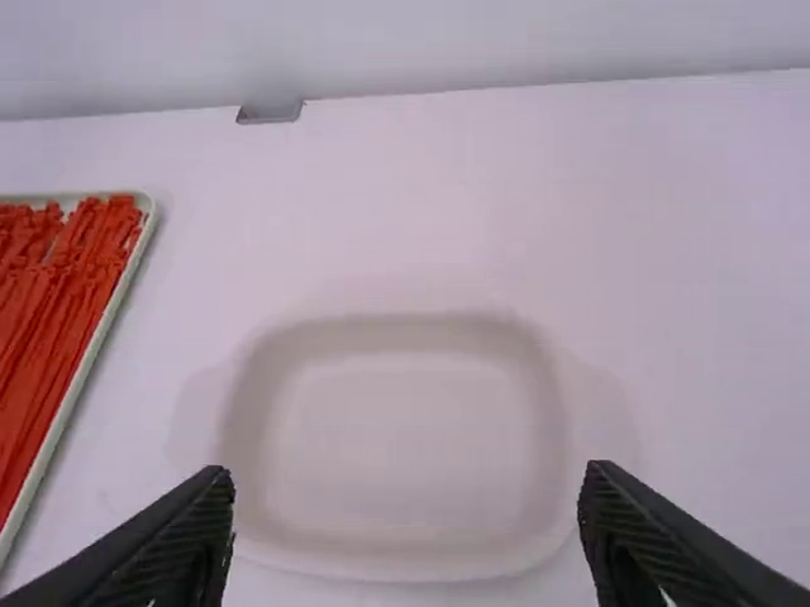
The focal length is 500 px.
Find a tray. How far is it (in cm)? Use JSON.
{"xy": [68, 199], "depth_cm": 44.0}
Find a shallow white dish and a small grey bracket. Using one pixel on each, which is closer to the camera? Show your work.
Shallow white dish: pixel (398, 448), depth ~ 28.6 cm
Small grey bracket: pixel (287, 113), depth ~ 48.2 cm
Compare the depths: 28.6 < 48.2
Closer to the camera: shallow white dish
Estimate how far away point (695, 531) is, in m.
0.066
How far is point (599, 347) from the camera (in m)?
0.307
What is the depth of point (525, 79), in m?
0.470
